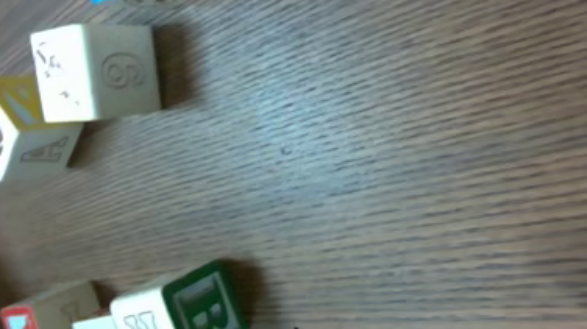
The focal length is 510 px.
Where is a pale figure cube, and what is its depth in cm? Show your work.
Position in the image: (96, 61)
Edges: (38, 78), (154, 63)
Size in the image = √((154 − 38)² + (78 − 63)²) = 117 px
Actual size ≈ 3.8 cm
Distance from the camera = focal length × actual size / size in the image = 510 × 3.8 / 117 = 16.6 cm
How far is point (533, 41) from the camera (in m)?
0.115
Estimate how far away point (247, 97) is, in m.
0.162
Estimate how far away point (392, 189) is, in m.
0.141
